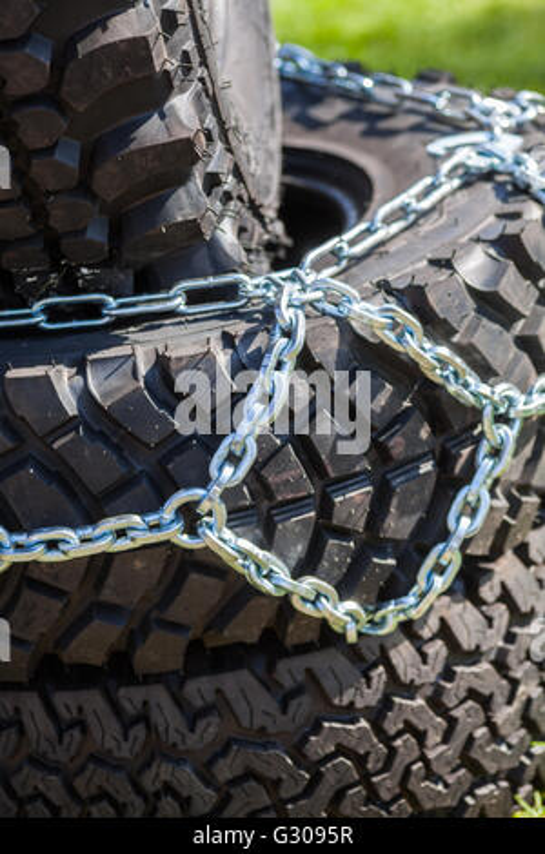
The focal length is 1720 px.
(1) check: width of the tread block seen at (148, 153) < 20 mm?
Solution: No.
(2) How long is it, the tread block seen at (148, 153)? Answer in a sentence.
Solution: The estimated length of the tread block seen at (148, 153) is 60 mm.
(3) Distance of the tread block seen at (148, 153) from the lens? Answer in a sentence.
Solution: From the lens, the tread block seen at (148, 153) is about 825 mm away.
